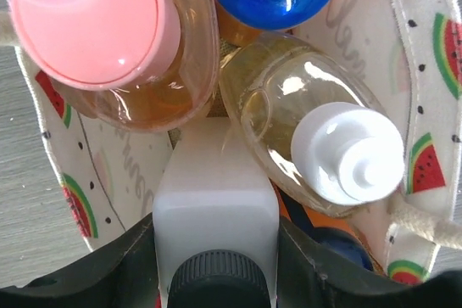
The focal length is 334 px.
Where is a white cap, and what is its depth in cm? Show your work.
Position in the image: (311, 135)
Edges: (290, 154), (402, 154)
Size in pixels = 402 - 290 = 112 px
Actual size ~ 3.3 cm
Depth = focal length * actual size / size in pixels = 334 * 3.3 / 112 = 9.8 cm
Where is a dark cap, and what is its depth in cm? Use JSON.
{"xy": [219, 304], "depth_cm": 10.8}
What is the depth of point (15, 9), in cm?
6.5
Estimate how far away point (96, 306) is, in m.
0.074
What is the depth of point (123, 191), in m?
0.182
